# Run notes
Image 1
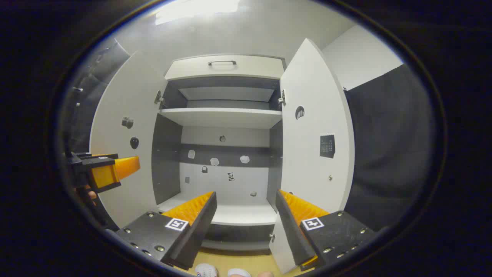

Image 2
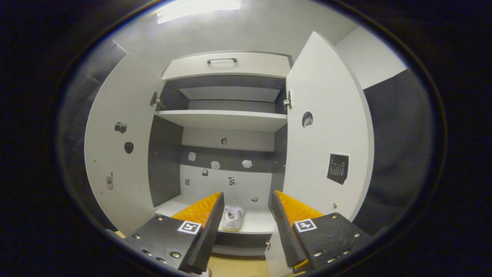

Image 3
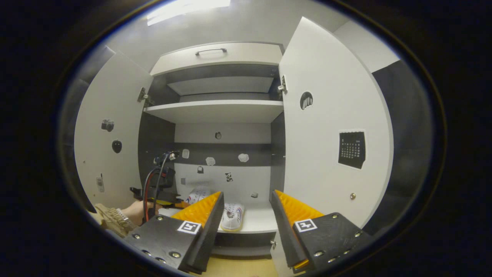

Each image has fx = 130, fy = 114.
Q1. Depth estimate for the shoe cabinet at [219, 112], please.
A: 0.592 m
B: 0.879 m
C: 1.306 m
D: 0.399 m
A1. D

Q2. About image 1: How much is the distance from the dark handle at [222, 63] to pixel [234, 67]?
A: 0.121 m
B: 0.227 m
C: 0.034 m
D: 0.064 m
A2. D

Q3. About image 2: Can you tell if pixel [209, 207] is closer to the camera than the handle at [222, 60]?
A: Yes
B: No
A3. A

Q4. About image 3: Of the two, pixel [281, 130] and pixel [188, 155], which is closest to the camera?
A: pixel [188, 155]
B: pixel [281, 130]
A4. B

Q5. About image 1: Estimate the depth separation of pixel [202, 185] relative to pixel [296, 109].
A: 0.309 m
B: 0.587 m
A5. A

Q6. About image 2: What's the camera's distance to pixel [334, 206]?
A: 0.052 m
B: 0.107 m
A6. B

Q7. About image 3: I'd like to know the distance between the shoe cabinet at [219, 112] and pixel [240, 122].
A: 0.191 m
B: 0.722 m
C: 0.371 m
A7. A

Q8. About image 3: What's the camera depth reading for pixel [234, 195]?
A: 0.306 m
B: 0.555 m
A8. B

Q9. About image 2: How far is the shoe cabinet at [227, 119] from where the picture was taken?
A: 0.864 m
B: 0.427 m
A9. B

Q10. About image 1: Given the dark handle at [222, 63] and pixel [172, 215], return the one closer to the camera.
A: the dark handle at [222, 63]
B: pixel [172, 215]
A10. B

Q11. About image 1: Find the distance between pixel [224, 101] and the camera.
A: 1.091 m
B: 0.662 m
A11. B

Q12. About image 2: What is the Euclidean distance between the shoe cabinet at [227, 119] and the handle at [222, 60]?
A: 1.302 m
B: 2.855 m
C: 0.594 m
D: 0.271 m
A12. D

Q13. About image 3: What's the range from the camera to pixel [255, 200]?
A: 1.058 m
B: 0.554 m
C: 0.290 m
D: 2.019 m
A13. B

